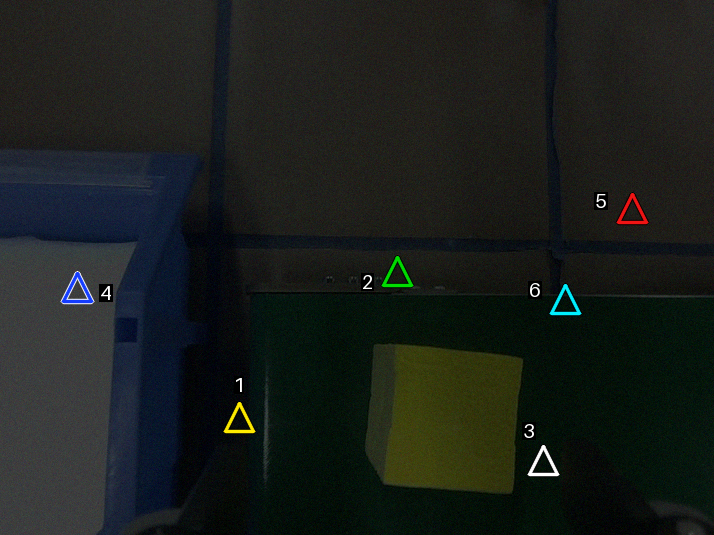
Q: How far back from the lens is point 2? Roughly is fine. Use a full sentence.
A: The camera is separated from point 2 by 36 centimetres.
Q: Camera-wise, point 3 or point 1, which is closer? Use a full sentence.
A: The nearer to the camera, of point 3 and point 1, is point 3.
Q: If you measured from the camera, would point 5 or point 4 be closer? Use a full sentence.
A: Of the two, point 5 and point 4, the one nearest the camera is point 4.
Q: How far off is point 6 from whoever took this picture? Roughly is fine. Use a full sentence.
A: The distance from the camera to point 6 is 29 centimetres.
